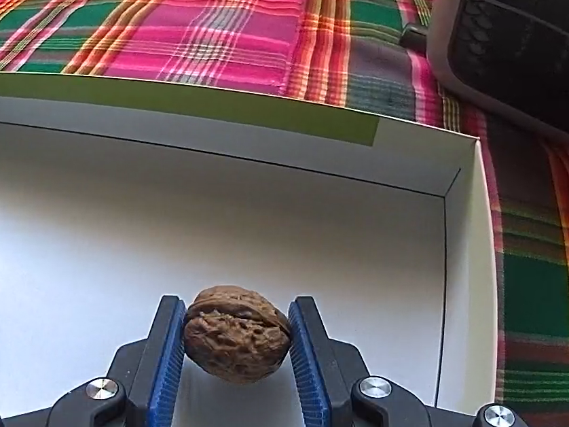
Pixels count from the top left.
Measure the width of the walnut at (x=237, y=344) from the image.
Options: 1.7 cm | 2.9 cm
2.9 cm
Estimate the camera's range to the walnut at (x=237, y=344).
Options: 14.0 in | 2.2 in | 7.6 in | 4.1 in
4.1 in
